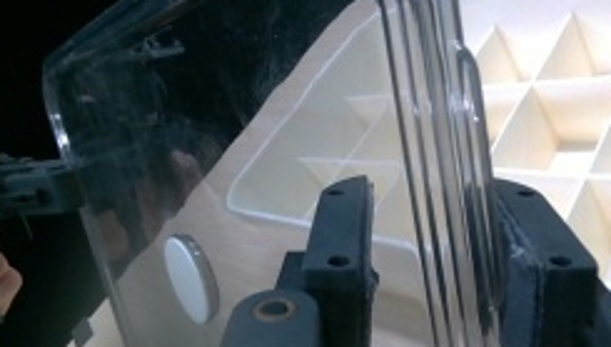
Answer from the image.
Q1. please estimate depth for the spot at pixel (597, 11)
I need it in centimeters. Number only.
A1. 29.7

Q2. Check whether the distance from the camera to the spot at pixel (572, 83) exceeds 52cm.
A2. No

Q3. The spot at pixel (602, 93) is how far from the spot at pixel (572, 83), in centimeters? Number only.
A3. 1.6

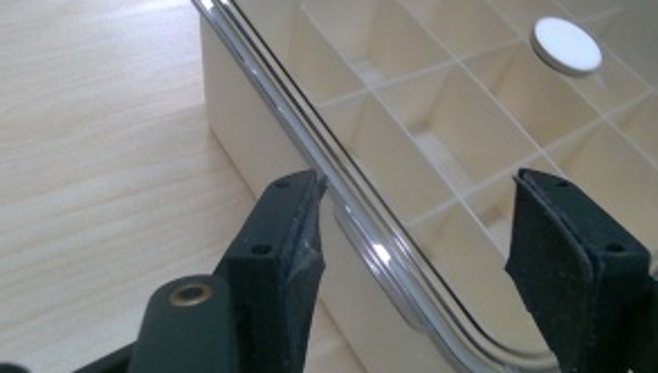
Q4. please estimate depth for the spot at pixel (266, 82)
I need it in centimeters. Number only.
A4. 16.7

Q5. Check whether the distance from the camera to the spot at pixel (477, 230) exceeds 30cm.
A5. No

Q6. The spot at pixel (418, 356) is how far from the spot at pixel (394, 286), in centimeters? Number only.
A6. 3.5

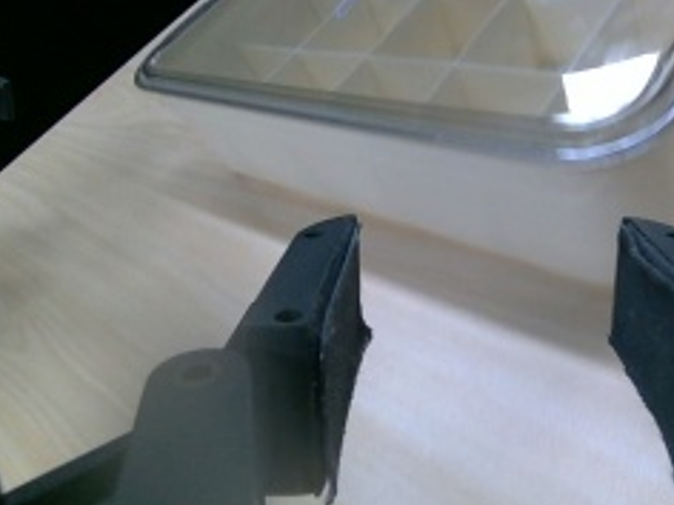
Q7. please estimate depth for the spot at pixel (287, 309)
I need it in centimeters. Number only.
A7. 7.8

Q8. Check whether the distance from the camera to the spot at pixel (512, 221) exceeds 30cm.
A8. No

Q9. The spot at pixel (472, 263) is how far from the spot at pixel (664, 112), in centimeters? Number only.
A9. 11.0

